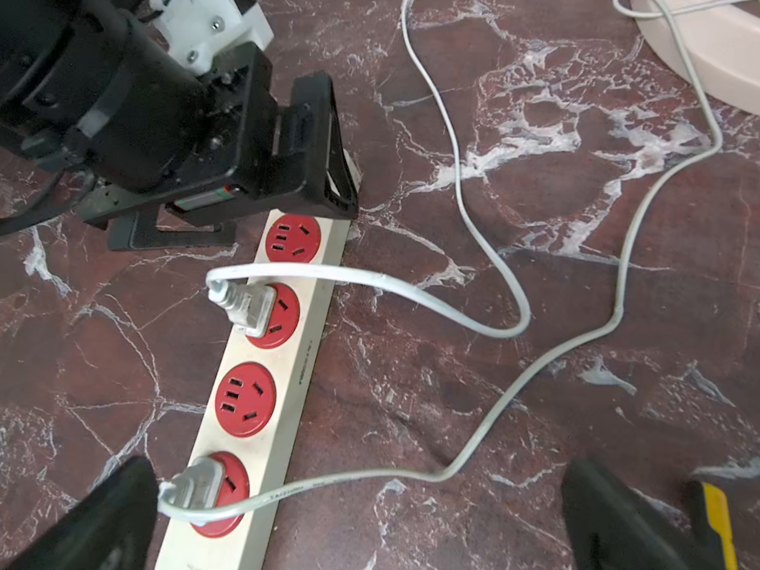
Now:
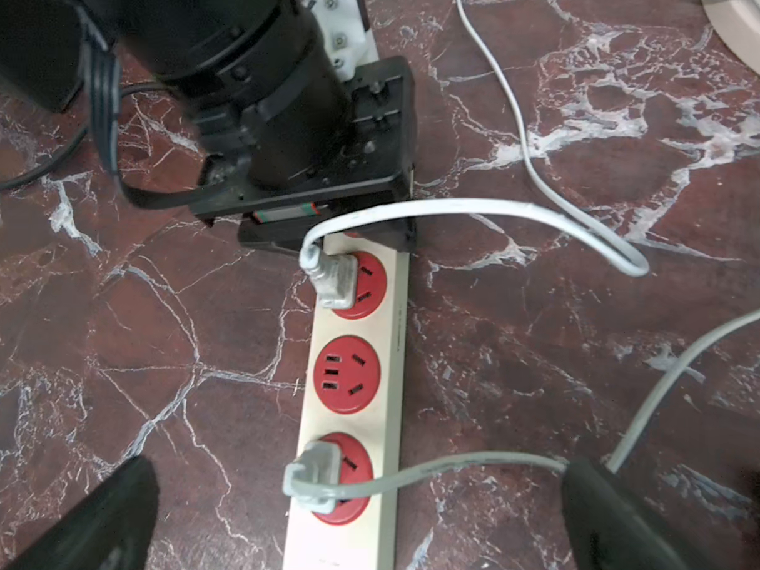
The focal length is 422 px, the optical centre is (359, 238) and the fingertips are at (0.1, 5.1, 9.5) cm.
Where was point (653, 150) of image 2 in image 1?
[586, 163]
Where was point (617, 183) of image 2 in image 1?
[551, 198]
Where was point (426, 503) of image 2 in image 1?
[371, 527]
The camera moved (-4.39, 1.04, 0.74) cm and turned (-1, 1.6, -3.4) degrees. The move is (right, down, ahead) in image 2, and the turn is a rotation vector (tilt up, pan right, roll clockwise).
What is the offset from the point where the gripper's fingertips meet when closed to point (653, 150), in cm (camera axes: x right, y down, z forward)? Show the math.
In image 1: (586, 163)
Lens distortion: small
Without the rotation = (586, 163) rotated by (1, -1.6, 3.4) degrees = (576, 170)
Disparity in x = 576 - 653 = -77 px
Pixels from centre = 576 - 359 = 217 px
Depth = (focal length × move right - pixels from centre × move ahead) / disparity = (422 × (-4.39) - 217 × 0.74) / (-77) = (-1852.58 - 160.58) / (-77) = -2013.16 / (-77) = 26.1 cm
Right of the camera ≈ 18.2 cm
Down from the camera ≈ -5.1 cm
From the fingertips = (right, down, depth) - fingertips = (18.2, -5.1, 26.1) - (0.1, 5.1, 9.5) = (18.1, -10.2, 16.6) cm
Between the fingers? no
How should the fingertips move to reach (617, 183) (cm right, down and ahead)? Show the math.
In image 1: (551, 198)
Lens distortion: small
Without the rotation = (551, 198) rotated by (1, -1.6, 3.4) degrees = (539, 202)
Disparity in x = 539 - 617 = -78 px
Pixels from centre = 539 - 359 = 180 px
Depth = (focal length × move right - pixels from centre × move ahead) / disparity = (422 × (-4.39) - 180 × 0.74) / (-78) = (-1852.58 - 133.2) / (-78) = -1985.78 / (-78) = 25.5 cm
Right of the camera ≈ 15.7 cm
Down from the camera ≈ -3.1 cm
From the fingertips = (right, down, depth) - fingertips = (15.7, -3.1, 25.5) - (0.1, 5.1, 9.5) = (15.6, -8.2, 16.0) cm
Between the fingers? no
